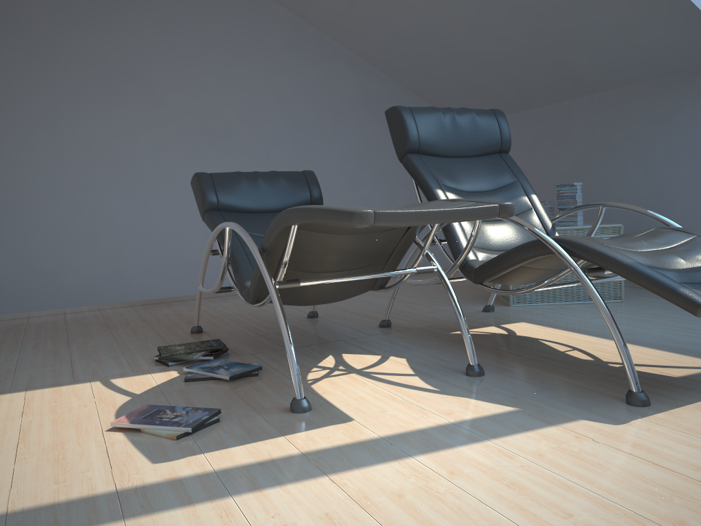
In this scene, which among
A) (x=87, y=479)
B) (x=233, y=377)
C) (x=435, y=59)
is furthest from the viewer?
(x=435, y=59)

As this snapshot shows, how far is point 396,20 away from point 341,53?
0.91 meters

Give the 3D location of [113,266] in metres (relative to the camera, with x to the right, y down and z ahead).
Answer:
(-1.91, 0.03, 4.90)

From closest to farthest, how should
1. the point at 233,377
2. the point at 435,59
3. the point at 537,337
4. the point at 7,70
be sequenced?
the point at 233,377 < the point at 537,337 < the point at 7,70 < the point at 435,59

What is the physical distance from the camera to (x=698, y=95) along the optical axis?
4.02 metres

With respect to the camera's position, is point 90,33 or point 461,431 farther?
point 90,33

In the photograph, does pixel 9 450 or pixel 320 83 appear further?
pixel 320 83

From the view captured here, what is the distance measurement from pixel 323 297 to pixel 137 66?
313 centimetres

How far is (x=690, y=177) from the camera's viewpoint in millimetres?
4124

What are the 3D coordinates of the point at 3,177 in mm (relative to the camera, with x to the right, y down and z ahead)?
(-2584, -640, 4525)

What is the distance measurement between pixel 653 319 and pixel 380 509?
257cm

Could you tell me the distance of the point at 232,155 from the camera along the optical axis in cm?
527

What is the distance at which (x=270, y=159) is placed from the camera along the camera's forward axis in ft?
17.8

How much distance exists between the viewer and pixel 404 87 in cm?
598

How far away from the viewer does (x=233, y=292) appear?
5341 millimetres

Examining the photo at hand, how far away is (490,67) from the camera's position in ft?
16.4

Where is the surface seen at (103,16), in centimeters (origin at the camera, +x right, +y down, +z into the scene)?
(-194, -193, 476)

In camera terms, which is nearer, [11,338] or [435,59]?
[11,338]

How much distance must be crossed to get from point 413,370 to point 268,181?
1.56 m

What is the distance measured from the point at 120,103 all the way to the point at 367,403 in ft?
12.2

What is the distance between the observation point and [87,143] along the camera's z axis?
4761mm

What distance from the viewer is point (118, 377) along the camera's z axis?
271cm

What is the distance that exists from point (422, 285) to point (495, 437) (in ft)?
4.63
